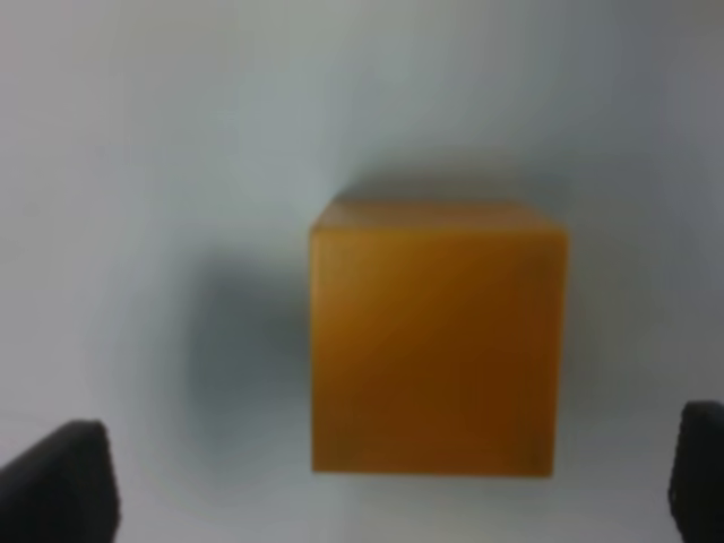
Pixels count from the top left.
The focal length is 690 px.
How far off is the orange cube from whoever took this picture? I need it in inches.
Roughly 4.2 inches.
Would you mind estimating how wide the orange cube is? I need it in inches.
Roughly 1.5 inches.
